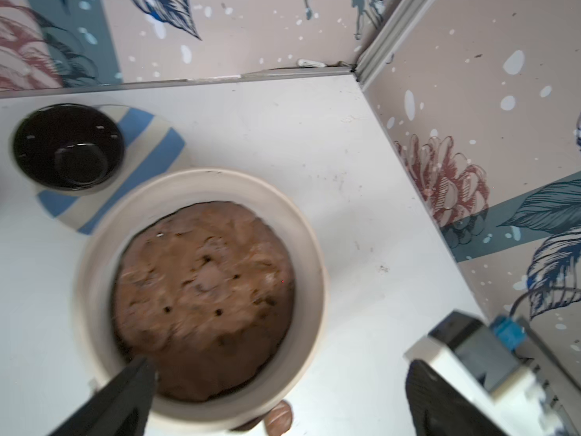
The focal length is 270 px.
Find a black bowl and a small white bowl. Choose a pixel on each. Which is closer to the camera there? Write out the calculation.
Black bowl: at (67, 145), depth ≈ 34.4 cm
Small white bowl: at (180, 189), depth ≈ 25.9 cm
Compare the depths: 25.9 < 34.4
Closer to the camera: small white bowl
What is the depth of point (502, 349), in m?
0.14
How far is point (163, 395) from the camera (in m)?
0.23
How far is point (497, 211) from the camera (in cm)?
54.6
